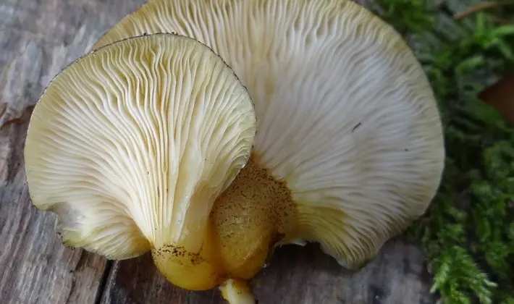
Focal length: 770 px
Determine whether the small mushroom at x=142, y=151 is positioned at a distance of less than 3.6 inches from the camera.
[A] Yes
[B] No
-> [B]
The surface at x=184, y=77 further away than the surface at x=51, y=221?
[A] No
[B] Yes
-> [A]
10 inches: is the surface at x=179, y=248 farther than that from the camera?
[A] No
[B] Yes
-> [A]
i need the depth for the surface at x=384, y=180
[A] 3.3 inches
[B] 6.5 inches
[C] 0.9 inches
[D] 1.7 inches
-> [B]
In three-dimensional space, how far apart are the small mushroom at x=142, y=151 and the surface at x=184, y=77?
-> 0.7 inches
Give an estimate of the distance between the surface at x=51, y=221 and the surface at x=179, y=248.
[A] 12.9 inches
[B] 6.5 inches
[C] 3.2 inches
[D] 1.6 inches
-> [D]
